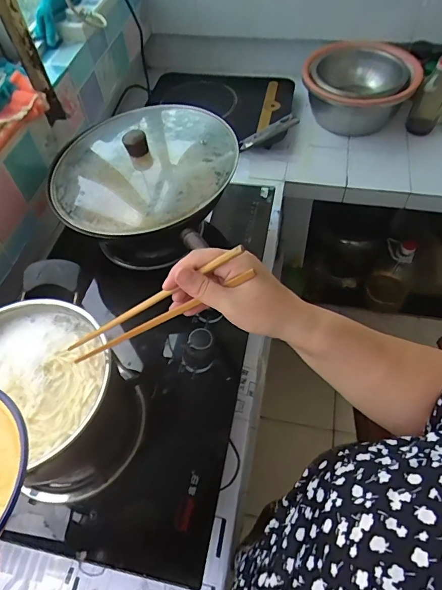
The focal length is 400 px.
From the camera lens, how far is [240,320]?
0.342 m

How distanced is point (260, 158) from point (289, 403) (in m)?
0.787

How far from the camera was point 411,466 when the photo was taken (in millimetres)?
287

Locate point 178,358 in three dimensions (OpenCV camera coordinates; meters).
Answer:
(-0.068, 0.104, 0.650)

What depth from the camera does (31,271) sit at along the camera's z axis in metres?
0.534

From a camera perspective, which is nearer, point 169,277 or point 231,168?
point 169,277

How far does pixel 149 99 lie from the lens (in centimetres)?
122.2

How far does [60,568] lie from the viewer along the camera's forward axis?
1.863ft

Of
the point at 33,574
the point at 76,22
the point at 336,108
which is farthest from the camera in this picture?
the point at 336,108

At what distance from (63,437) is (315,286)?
127.6 centimetres

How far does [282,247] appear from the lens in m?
1.349

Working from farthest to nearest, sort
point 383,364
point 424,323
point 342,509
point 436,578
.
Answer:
point 424,323
point 383,364
point 342,509
point 436,578

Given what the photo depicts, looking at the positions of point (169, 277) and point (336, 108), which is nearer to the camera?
point (169, 277)

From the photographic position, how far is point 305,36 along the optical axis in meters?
1.159

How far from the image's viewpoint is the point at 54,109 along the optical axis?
0.777 metres

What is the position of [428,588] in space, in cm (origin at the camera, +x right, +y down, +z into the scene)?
(11.1, 15.7, 21.5)

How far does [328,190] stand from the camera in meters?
0.990

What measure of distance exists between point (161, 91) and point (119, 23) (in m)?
0.215

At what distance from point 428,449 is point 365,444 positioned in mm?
51

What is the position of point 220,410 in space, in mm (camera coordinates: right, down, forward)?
(-1, 180, 623)

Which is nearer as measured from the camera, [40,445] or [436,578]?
[436,578]

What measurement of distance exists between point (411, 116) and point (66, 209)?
0.886 m

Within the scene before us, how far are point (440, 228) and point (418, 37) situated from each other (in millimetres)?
528
